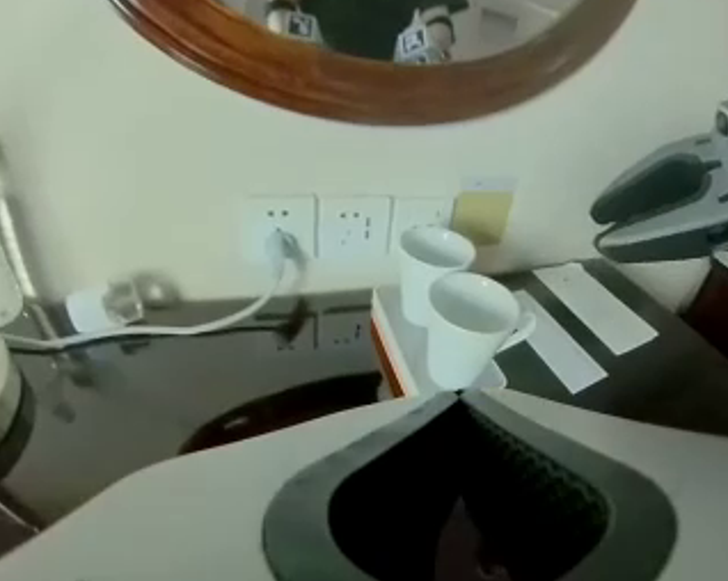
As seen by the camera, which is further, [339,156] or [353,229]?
[353,229]

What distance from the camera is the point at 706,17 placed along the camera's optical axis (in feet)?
1.02

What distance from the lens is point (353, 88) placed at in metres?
0.33

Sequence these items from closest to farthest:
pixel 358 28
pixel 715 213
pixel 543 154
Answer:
pixel 715 213 → pixel 358 28 → pixel 543 154

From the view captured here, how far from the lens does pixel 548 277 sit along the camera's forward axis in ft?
1.81

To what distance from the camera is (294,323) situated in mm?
454

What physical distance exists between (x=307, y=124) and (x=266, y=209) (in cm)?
11.2

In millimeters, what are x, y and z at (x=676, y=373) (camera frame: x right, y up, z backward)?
(427, -145, -368)

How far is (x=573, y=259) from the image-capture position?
0.60m

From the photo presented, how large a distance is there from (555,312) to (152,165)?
0.57 meters

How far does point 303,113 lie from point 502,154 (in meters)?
0.28

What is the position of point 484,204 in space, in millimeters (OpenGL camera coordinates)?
(176, 125, -477)

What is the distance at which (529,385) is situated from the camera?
381 mm

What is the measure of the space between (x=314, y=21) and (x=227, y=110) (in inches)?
5.17

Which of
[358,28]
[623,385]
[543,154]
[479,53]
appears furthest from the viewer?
[543,154]

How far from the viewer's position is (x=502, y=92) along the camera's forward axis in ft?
1.15

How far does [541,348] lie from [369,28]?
44.6 cm

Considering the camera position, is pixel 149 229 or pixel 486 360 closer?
pixel 486 360

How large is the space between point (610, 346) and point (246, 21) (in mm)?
601

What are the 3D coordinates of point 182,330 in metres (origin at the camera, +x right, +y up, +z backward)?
(-0.215, -0.052, -0.412)

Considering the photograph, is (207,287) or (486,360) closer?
(486,360)

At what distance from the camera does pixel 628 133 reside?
0.45 m

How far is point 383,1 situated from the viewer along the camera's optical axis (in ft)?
0.92
